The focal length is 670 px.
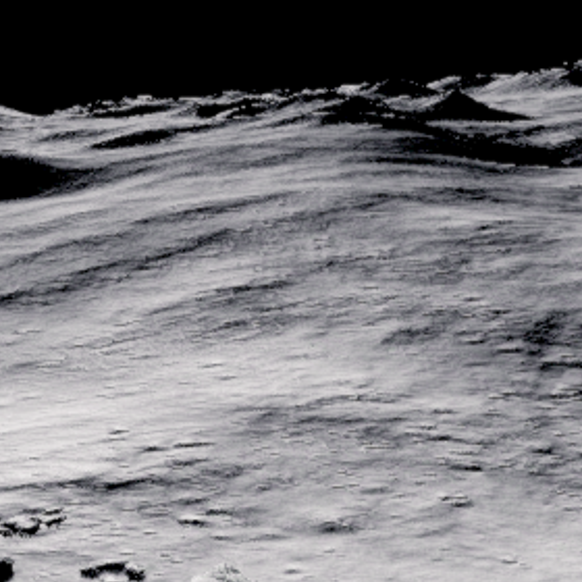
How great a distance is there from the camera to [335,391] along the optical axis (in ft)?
99.8

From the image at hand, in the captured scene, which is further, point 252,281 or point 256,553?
point 252,281

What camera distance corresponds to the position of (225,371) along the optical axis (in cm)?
3493

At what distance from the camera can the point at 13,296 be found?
61.1m

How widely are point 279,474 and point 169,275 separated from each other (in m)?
42.7

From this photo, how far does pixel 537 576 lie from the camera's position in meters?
16.1

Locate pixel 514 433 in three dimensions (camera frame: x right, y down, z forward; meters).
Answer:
(8.76, 5.76, 26.35)

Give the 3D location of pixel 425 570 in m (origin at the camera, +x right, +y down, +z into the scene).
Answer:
(3.36, 7.05, 16.06)

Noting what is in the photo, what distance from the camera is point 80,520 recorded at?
17.8 meters

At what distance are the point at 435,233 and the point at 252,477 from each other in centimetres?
4848

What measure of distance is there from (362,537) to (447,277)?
36.5 metres

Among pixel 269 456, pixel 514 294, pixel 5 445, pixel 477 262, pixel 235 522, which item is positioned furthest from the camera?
pixel 477 262

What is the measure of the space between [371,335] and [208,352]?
9.78m

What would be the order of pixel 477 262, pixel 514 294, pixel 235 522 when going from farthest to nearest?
pixel 477 262
pixel 514 294
pixel 235 522

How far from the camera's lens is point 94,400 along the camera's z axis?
3108 centimetres

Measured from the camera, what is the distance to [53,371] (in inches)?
1552

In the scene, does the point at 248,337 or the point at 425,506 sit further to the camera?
the point at 248,337

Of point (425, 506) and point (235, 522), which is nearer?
point (235, 522)

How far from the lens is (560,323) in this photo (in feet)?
136

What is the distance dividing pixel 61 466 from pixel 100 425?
4.49 m

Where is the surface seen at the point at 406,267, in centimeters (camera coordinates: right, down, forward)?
(921, -152, 5581)

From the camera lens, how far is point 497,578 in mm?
15879

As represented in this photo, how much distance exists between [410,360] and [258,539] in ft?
65.4
